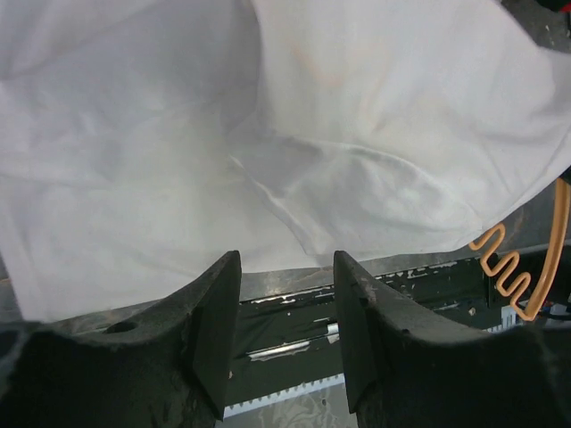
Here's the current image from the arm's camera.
1. How far does the camera sit from the spot at x=232, y=218? Roughly is fine. Reply in plain English.
Looking through the camera, the spot at x=232, y=218 is about 37 cm away.
2. the depth at the spot at x=118, y=215? Roughly is fine. Reply in plain English.
The estimated depth of the spot at x=118, y=215 from the camera is 33 cm.
3. Next: the spot at x=382, y=183 or the spot at x=174, y=28, which is closer to the camera? Reply in plain English.
Depth-wise, of the spot at x=382, y=183 and the spot at x=174, y=28, the nearer is the spot at x=382, y=183.
4. What's the z-distance of the spot at x=457, y=95 from the camera? Roughly is fine. Reply in plain English.
The camera sees the spot at x=457, y=95 at a depth of 20 cm.
5. What's the z-distance of the spot at x=450, y=309 from the camera? Roughly is fine. Reply in plain English.
From where the picture was taken, the spot at x=450, y=309 is about 48 cm away.
6. Compute the depth of the spot at x=128, y=24 in camera coordinates. Roughly is fine. Reply in plain English.
Measured from the camera, the spot at x=128, y=24 is 32 cm away.
